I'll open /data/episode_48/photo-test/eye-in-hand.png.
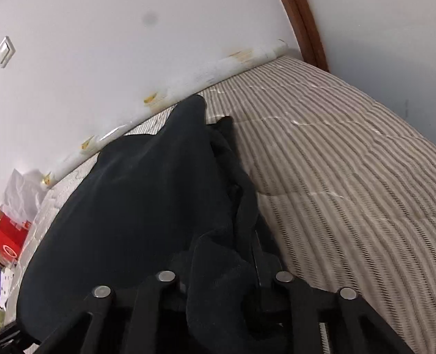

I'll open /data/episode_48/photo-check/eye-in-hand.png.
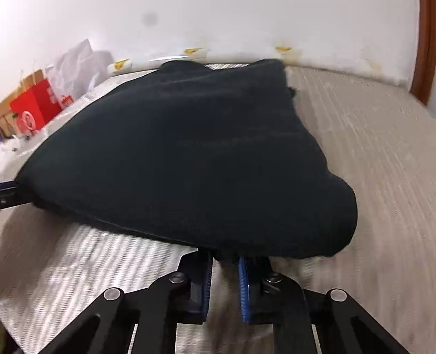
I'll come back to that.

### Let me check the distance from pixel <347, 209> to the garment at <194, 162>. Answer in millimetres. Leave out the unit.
95

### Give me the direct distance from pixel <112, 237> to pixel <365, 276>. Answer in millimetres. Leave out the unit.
186

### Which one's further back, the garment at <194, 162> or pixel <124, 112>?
pixel <124, 112>

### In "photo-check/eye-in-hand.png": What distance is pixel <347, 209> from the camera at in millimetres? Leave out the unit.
106

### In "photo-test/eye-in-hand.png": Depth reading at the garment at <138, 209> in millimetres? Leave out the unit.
175

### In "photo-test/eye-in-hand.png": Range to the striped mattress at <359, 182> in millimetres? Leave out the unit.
148

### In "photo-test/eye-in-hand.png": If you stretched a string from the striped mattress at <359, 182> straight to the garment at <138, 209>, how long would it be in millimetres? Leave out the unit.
189

